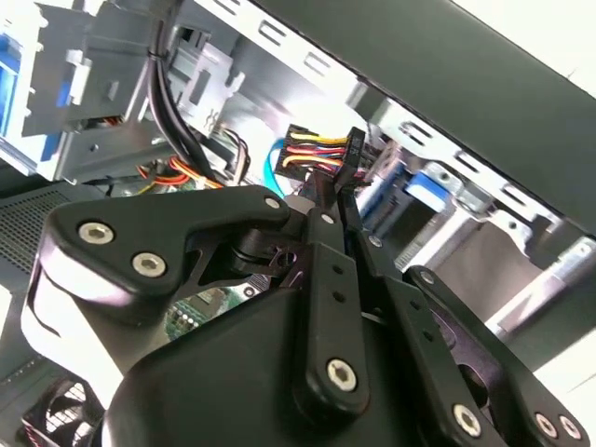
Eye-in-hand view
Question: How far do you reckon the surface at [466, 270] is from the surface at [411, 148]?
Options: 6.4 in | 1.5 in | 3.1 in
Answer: 6.4 in

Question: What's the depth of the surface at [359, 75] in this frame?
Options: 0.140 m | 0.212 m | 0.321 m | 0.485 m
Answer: 0.140 m

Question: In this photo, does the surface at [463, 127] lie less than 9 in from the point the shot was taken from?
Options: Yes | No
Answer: Yes

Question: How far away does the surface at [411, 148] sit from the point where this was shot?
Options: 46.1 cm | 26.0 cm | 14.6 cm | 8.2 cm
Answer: 14.6 cm

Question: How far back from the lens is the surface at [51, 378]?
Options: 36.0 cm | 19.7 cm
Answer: 36.0 cm

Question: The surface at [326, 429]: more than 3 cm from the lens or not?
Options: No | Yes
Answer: Yes

